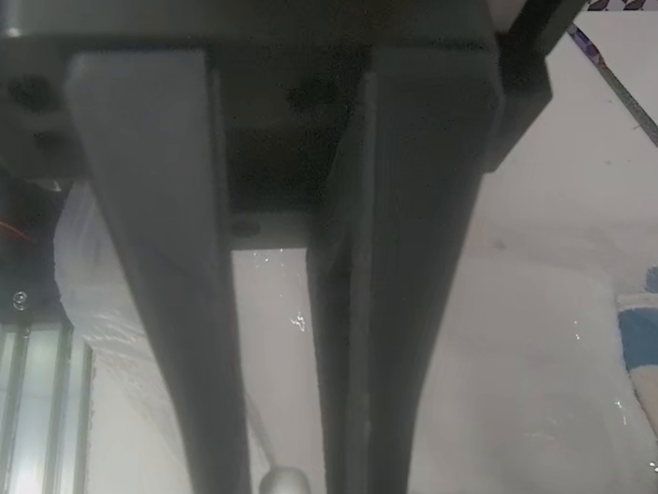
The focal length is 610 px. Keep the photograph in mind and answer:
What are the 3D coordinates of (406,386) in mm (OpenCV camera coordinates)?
(11, 20, 94)

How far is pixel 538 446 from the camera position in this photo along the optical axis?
16.17 inches

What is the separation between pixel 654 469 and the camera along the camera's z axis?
1.362ft

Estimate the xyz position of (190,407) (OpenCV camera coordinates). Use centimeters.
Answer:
(-2.0, 2.2, 8.5)

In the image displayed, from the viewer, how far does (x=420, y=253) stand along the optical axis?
9.2 centimetres

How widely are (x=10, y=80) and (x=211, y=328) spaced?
0.04 m

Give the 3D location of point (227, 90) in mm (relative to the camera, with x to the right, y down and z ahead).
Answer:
(-15, -21, 89)

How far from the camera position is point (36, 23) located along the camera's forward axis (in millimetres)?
76

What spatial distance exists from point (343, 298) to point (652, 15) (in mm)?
861

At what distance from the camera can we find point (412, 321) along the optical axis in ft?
0.30

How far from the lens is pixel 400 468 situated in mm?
95

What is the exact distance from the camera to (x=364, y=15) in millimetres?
90

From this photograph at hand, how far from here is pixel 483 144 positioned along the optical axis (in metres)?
0.09

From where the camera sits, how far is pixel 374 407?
93 millimetres

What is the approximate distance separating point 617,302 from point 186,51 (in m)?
0.50
